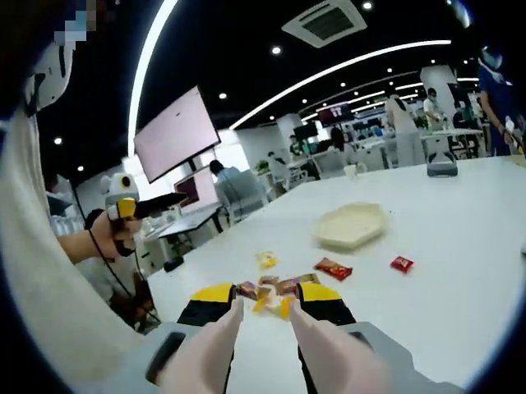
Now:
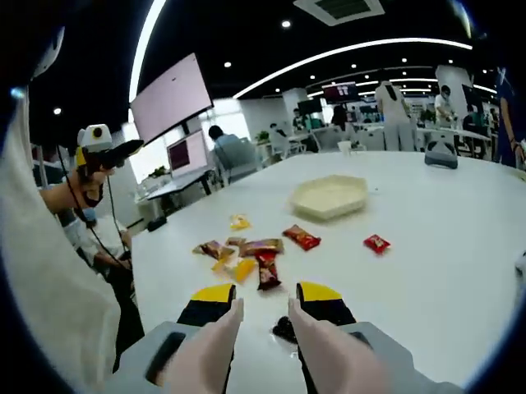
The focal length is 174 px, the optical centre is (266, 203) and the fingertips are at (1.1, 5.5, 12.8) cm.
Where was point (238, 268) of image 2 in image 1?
[281, 306]
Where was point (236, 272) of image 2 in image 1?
[280, 311]
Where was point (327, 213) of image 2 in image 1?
[353, 243]
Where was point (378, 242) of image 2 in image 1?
[403, 263]
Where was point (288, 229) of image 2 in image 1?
[319, 263]
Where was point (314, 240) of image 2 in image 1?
[347, 271]
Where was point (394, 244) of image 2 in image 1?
[416, 261]
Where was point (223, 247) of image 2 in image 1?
[258, 287]
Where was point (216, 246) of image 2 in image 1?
[251, 287]
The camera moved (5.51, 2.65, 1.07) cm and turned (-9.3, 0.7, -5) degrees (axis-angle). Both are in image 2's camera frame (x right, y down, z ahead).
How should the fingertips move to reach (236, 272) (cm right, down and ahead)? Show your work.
Same point in image 1: (280, 311)
Lens distortion: too large to triangulate
Estimated depth ≈ 26.2 cm
Right of the camera ≈ -4.8 cm
Down from the camera ≈ 11.2 cm
Offset = (right, down, depth) − fingertips = (-4.8, 11.2, 26.2) − (1.1, 5.5, 12.8) = (-5.9, 5.7, 13.4) cm
If I closed now, would that point be between the fingertips? no
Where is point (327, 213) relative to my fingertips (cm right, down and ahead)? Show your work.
Same point in image 1: (353, 243)
Lens distortion: too large to triangulate
Estimated depth ≈ 33.6 cm
Right of the camera ≈ 12.3 cm
Down from the camera ≈ 2.1 cm
Offset = (right, down, depth) − fingertips = (12.3, 2.1, 33.6) − (1.1, 5.5, 12.8) = (11.2, -3.4, 20.8) cm
If I closed now, would that point be between the fingertips? no
